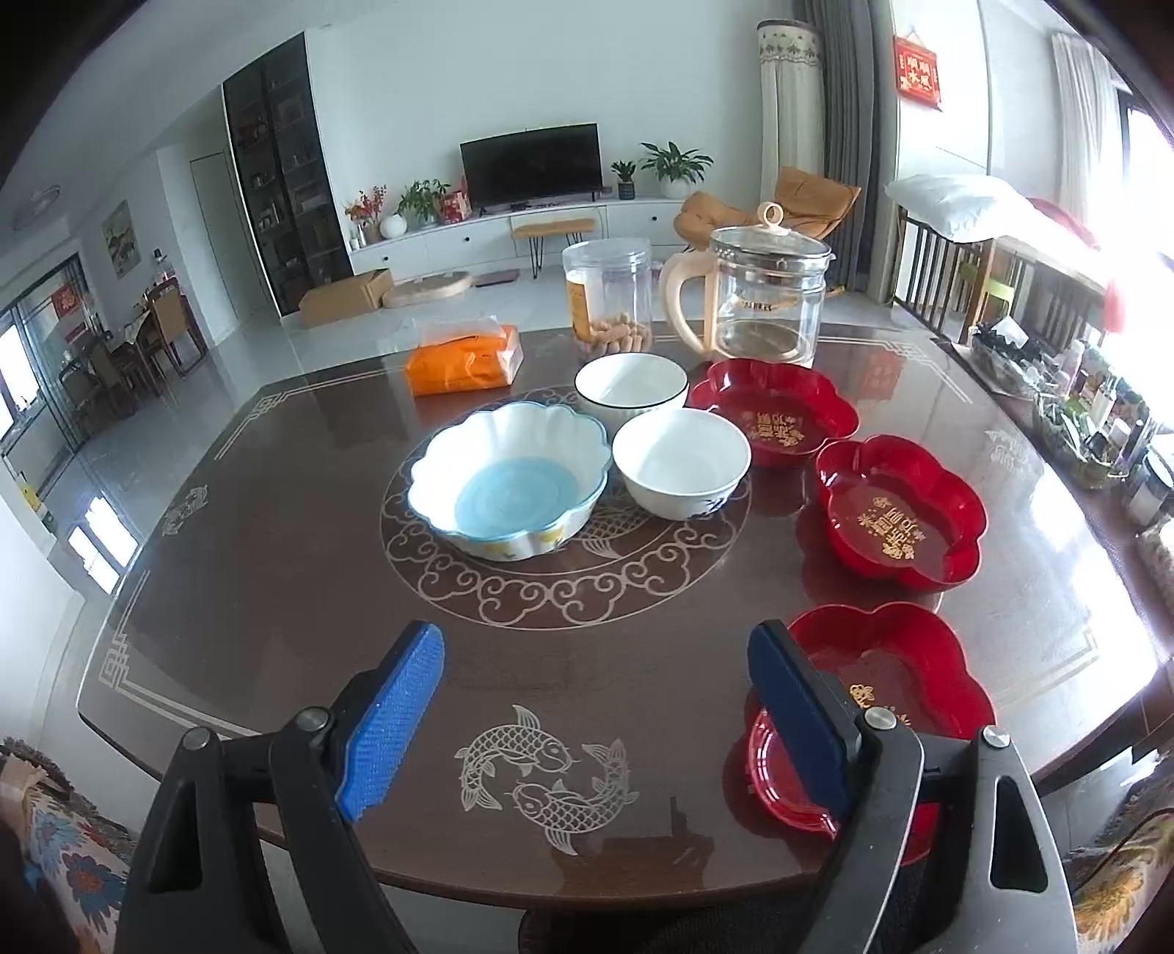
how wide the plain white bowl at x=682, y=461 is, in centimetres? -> Maybe 10.8 cm.
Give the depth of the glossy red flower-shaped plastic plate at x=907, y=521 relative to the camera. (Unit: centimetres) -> It's about 34.0 cm away.
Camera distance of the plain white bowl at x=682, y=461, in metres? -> About 0.391 m.
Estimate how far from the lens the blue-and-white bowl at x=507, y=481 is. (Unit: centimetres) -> Around 41.7 cm.
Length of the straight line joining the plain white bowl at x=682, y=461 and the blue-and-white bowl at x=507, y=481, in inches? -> Somewhere around 6.4 in.
